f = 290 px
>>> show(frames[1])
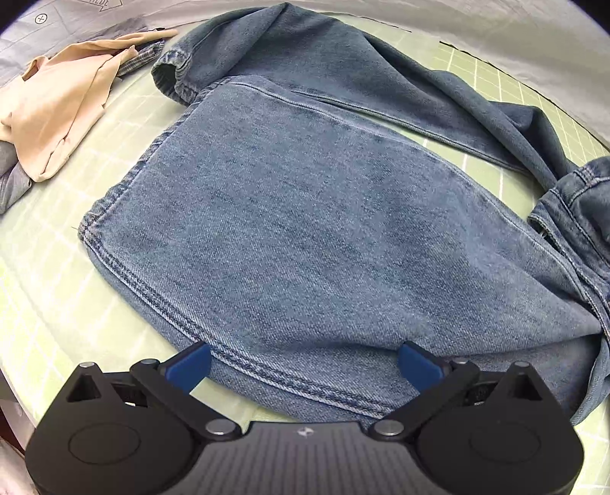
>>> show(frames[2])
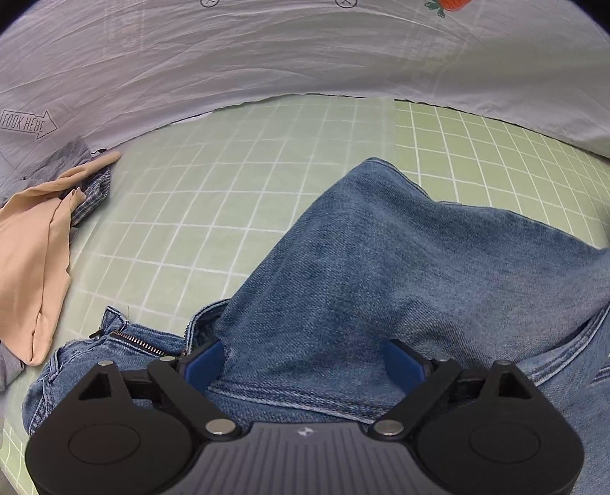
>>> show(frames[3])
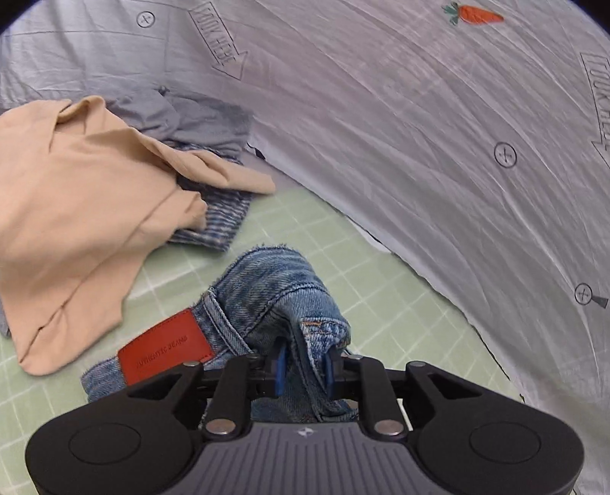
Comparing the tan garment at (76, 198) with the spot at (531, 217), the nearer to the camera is the tan garment at (76, 198).
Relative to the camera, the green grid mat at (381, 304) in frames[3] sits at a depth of 304 mm.
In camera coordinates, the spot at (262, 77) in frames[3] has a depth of 316 mm.
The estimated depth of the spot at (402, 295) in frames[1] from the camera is 132 mm.
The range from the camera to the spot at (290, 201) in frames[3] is 351 mm.
